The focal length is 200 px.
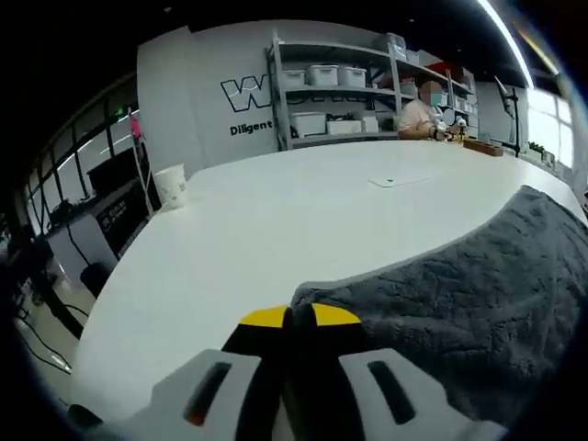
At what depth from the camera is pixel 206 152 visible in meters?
2.13

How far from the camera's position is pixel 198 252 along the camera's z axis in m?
0.21

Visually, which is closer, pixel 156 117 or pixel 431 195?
pixel 431 195

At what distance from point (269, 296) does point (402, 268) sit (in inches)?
4.13

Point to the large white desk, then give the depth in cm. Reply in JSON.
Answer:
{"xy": [276, 220], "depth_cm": 25.5}

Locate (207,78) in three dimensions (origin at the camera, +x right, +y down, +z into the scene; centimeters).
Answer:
(-112.3, -176.0, 172.5)

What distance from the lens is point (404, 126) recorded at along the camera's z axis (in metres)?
1.21

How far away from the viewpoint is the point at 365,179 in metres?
0.36

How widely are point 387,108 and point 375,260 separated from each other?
10.862ft

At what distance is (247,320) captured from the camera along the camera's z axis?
90mm

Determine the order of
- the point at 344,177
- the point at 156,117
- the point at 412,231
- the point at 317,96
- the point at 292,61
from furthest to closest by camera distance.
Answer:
1. the point at 317,96
2. the point at 292,61
3. the point at 156,117
4. the point at 344,177
5. the point at 412,231

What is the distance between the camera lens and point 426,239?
17.5cm

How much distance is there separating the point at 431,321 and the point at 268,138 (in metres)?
2.56

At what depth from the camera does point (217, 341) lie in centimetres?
10.7

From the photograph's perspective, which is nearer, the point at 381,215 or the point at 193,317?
the point at 193,317

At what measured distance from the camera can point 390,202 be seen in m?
0.26

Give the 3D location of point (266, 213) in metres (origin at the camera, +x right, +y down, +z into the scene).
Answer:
(-0.045, -0.010, 0.279)

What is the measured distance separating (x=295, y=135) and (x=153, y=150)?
175.2cm
